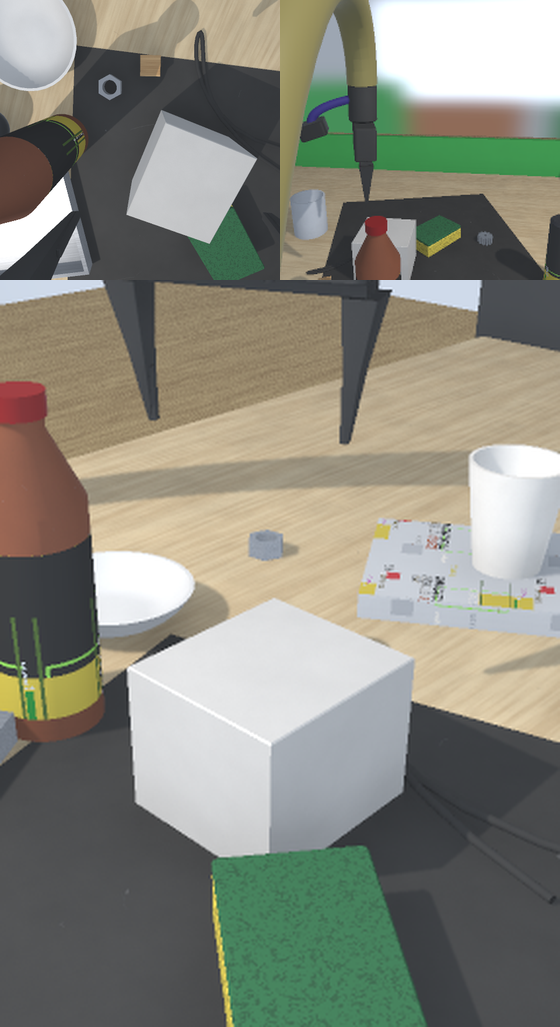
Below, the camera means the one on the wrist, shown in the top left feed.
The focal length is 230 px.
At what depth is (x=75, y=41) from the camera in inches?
9.70

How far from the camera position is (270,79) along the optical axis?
0.890 ft

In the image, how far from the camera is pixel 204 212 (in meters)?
0.230

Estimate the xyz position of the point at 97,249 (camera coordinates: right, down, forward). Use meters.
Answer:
(-0.064, 0.166, 0.346)

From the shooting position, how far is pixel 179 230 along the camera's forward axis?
0.236 meters

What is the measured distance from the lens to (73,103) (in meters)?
0.289

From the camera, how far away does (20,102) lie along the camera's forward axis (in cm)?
29.2

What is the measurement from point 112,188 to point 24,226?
142 millimetres

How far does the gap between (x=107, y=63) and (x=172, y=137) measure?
0.427ft

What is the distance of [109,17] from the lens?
0.262 m

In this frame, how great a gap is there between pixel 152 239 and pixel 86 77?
0.245 m

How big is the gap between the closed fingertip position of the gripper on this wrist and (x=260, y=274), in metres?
0.334

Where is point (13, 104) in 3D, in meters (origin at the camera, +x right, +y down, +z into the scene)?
(-0.159, -0.044, 0.293)

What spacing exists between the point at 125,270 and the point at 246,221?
198 mm

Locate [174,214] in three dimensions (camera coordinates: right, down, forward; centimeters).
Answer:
(3.5, 7.6, 23.1)

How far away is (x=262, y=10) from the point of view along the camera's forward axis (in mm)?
253

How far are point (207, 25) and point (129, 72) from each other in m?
0.104

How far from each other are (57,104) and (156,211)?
17.8cm

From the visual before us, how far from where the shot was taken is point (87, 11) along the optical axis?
26.1cm
